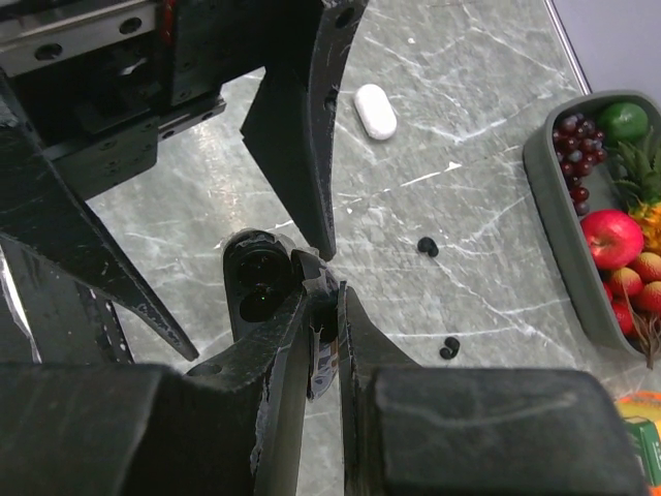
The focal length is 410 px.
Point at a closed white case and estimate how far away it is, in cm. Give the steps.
Pixel: (376, 111)
Opposite edges: (363, 86), (388, 138)
Size in the image = √((388 − 363)² + (138 − 86)²) = 58 px
Actual size ≈ 6.7 cm
Distance = focal length × actual size / size in the image = 410 × 6.7 / 58 = 47.4 cm
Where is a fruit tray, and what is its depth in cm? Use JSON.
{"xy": [548, 206], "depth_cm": 53.5}
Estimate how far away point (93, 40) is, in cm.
9.8
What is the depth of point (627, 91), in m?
0.575
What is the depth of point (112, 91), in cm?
12.8
